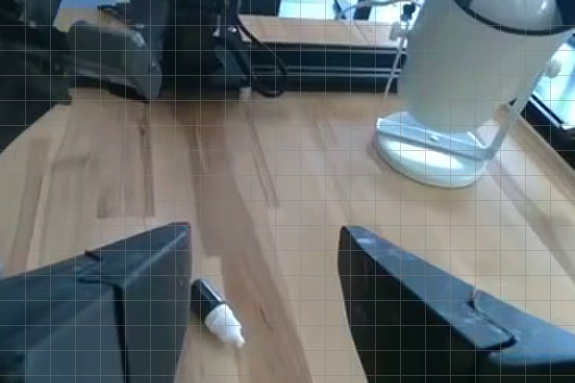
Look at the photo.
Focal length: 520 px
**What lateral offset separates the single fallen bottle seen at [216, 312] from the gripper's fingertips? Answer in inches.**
Best guess: 0.6 inches to the left.

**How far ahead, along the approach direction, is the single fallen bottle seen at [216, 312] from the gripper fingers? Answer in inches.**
6.6 inches forward.

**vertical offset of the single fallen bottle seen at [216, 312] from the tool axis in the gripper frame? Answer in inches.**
5.7 inches down in the wrist view.

